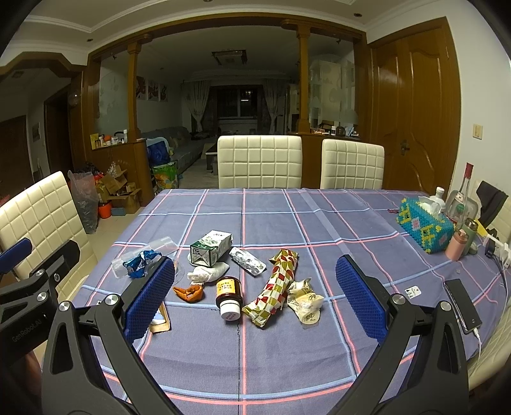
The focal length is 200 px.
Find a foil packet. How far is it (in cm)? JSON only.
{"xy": [248, 260], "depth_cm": 37.6}
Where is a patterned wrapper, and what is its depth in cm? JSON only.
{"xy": [278, 283], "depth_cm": 29.8}
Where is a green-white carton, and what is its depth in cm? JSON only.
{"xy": [210, 248], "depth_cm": 35.5}
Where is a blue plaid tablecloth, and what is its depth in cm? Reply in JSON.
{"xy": [287, 350], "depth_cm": 22.2}
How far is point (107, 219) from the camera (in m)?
1.97
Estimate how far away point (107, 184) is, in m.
1.91
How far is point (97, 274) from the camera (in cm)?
32.1
